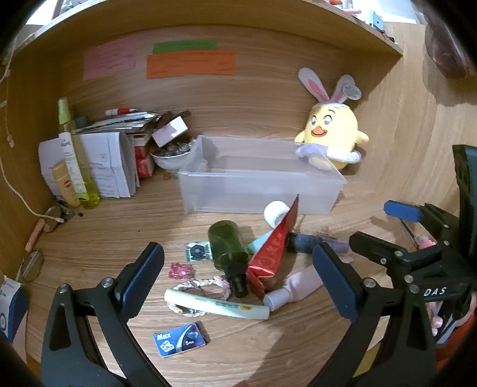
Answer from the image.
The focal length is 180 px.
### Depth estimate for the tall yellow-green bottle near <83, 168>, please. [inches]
About 9.6 in from the camera.

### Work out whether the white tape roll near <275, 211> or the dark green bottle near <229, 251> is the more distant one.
The white tape roll is further.

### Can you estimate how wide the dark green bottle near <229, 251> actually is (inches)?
It measures about 1.5 in.

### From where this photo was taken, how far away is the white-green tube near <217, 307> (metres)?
Maybe 0.152 m.

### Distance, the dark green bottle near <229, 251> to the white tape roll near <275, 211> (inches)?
approx 3.9 in

